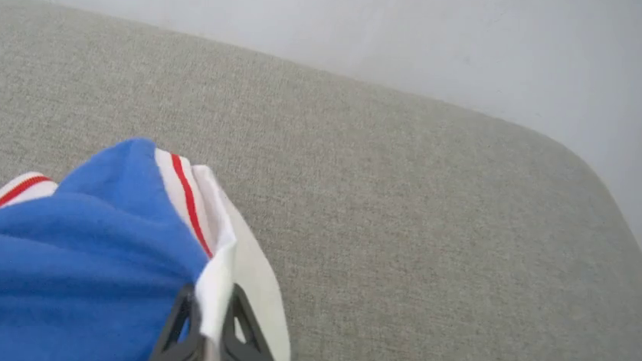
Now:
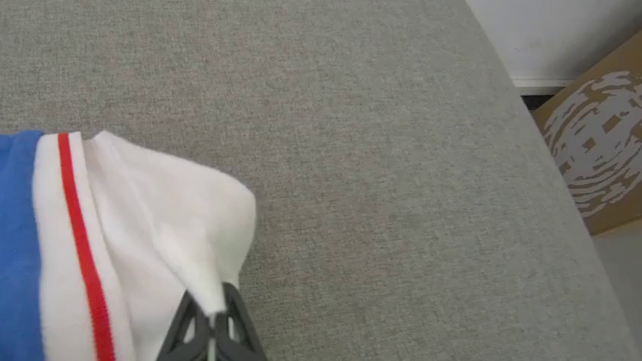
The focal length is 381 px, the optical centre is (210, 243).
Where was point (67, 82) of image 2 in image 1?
[324, 181]
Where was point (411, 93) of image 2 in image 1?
[586, 272]
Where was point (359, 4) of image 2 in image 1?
[541, 187]
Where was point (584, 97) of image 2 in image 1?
out of view
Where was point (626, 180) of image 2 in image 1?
out of view
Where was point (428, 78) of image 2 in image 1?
[598, 264]
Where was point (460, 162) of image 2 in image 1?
[626, 344]
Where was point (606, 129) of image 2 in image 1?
out of view
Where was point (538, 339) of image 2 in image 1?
out of view
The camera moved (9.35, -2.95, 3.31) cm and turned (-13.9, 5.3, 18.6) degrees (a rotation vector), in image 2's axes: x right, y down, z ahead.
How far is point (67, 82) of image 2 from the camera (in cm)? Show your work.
Match in image 1: (324, 181)
Lens distortion: small
Corrected for the turn = (324, 181) rotated by (13.9, -5.3, -18.6) degrees = (252, 54)
Disparity in x = 252 − 67 = 185 px
Pixels from centre = 252 − 210 = 42 px
Depth = (focal length × move right − pixels from centre × move ahead) / disparity = (381 × 9.35 − 42 × 3.31) / 185 = (3562.35 − 139.02) / 185 = 3423.33 / 185 = 18.5 cm
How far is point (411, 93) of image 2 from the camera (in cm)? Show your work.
Match in image 1: (586, 272)
Lens distortion: too large to triangulate
Estimated depth ≈ 22.0 cm
